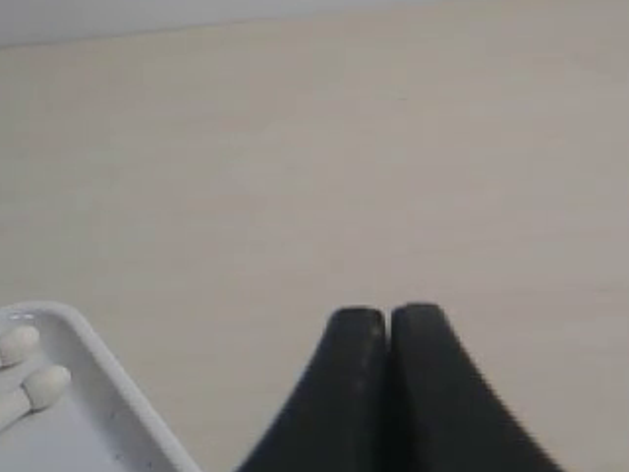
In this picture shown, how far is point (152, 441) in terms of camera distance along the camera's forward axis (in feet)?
1.179

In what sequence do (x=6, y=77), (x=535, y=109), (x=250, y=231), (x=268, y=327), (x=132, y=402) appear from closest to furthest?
(x=132, y=402) → (x=268, y=327) → (x=250, y=231) → (x=535, y=109) → (x=6, y=77)

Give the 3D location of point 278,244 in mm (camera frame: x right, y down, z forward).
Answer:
(-17, 4, 471)

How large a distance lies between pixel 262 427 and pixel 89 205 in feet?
0.618

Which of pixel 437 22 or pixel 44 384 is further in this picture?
pixel 437 22

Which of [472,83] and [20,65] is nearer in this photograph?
[472,83]

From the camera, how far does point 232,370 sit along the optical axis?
1.332 ft

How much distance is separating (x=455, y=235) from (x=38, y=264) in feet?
0.652

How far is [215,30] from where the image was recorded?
2.262 feet

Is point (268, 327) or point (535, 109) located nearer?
point (268, 327)

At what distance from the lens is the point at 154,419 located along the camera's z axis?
36.3 cm

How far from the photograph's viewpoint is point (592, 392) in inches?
14.68

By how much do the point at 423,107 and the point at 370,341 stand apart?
47.1 centimetres

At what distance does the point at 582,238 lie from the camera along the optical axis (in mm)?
447

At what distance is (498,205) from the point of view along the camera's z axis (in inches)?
18.76

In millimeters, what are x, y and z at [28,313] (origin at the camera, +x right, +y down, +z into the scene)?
(-121, 32, 432)

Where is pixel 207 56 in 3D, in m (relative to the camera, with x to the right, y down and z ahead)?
(-0.073, -0.122, 0.653)

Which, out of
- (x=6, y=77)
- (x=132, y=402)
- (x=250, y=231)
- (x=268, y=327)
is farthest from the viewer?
(x=6, y=77)

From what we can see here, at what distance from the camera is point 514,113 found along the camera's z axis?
1.803ft

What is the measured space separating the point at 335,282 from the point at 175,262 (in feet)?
0.259

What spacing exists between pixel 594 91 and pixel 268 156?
0.196 meters

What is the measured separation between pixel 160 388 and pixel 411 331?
306 millimetres

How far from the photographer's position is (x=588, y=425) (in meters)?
0.360
